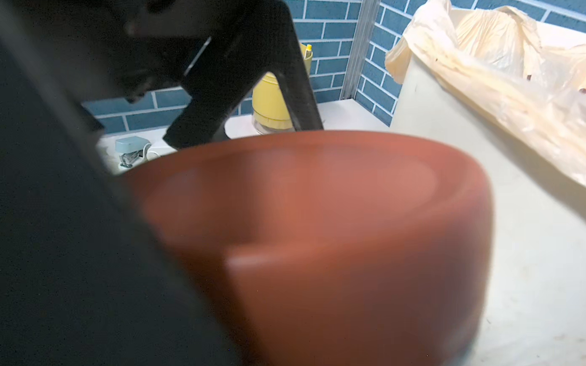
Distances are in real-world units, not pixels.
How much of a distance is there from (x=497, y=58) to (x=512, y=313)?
0.226 metres

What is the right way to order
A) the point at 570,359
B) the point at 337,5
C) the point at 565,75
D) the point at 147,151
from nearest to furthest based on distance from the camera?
1. the point at 570,359
2. the point at 565,75
3. the point at 147,151
4. the point at 337,5

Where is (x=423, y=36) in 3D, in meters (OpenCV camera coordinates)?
(0.079, -0.082, 0.176)

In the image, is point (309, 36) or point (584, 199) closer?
point (584, 199)

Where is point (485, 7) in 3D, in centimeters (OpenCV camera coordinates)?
(35.4, -30.1, 53.4)

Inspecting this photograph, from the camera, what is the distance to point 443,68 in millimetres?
150

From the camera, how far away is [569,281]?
129 mm

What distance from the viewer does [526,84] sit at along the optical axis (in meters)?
0.118

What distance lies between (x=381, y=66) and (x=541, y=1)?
1.110ft

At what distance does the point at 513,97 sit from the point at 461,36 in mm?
182

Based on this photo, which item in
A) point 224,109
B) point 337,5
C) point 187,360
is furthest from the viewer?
point 337,5

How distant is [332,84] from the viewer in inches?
32.42

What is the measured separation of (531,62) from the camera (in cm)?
26.9

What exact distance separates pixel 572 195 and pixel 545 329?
0.084 meters

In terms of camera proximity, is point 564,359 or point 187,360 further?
point 564,359

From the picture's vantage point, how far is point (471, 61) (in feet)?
0.454

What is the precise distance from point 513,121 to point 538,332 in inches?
4.75

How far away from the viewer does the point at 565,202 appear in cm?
11.6

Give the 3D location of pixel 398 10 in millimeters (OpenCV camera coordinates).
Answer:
(249, -375, 686)

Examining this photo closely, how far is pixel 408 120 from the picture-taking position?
0.204 m

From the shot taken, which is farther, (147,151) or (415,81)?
(147,151)

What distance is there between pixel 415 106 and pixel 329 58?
63.1 centimetres

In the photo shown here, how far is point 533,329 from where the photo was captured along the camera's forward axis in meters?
0.154
